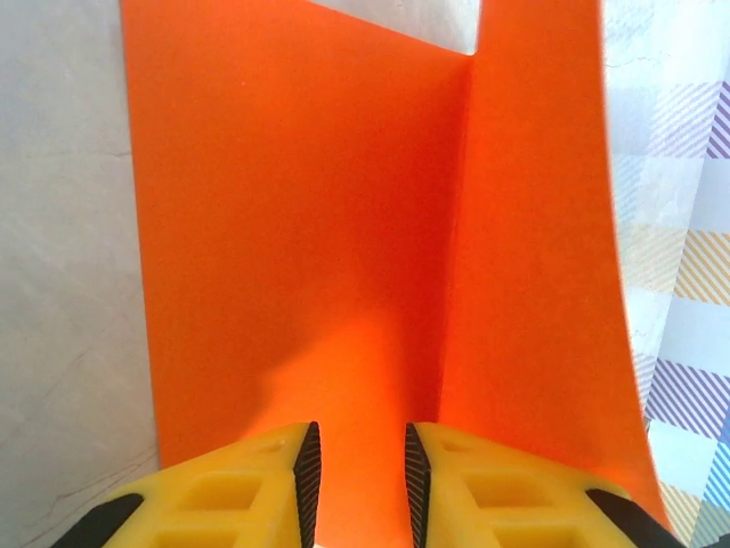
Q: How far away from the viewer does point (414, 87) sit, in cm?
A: 11.2 cm, roughly.
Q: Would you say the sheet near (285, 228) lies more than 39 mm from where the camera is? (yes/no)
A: yes
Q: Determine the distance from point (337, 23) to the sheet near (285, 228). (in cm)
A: The distance is about 4.4 cm.
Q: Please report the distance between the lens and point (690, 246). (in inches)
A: It's 22.3 in away.
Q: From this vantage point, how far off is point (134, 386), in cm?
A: Roughly 7.8 cm.
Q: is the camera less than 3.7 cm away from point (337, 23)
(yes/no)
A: no
